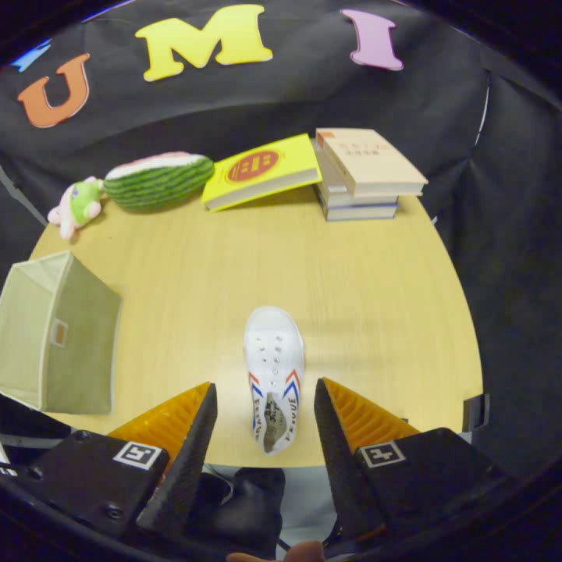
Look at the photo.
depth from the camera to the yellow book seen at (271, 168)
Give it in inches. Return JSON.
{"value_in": 18.7}

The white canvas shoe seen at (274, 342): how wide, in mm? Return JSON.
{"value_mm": 69}

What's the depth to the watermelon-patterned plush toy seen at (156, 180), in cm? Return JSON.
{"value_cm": 48.6}

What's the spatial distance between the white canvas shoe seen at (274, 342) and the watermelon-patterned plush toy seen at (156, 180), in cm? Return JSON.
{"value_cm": 46.6}

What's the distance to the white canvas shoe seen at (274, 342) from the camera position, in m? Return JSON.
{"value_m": 0.336}

